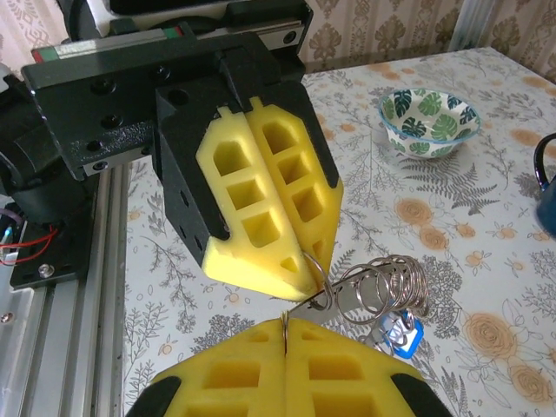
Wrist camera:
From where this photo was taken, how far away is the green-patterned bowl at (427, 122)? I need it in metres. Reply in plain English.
The camera is separated from the green-patterned bowl at (427, 122) by 0.476 m.

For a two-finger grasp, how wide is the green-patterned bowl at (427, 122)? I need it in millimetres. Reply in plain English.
Measured across, the green-patterned bowl at (427, 122) comes to 118 mm.

